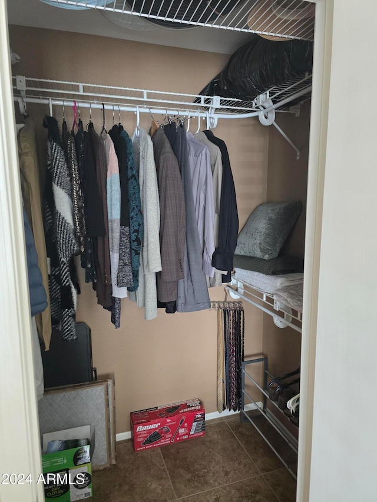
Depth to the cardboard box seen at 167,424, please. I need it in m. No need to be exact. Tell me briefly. Around 2.4 meters.
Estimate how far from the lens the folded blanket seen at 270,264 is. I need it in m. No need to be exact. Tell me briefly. About 2.1 meters.
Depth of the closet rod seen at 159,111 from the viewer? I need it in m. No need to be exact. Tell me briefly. The closet rod seen at 159,111 sits about 2.0 meters away.
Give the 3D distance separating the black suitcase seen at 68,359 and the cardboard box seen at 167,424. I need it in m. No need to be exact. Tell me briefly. Just about 0.7 meters.
